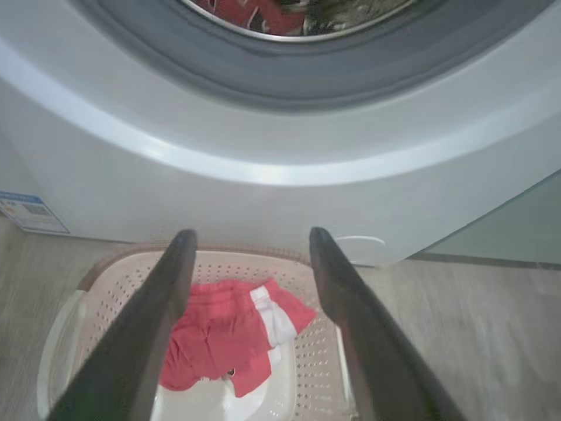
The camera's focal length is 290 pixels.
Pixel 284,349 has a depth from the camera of 43.7 cm.
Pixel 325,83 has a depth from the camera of 23.5 cm.
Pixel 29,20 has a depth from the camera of 18.1 cm.
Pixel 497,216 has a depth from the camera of 40.6 cm.
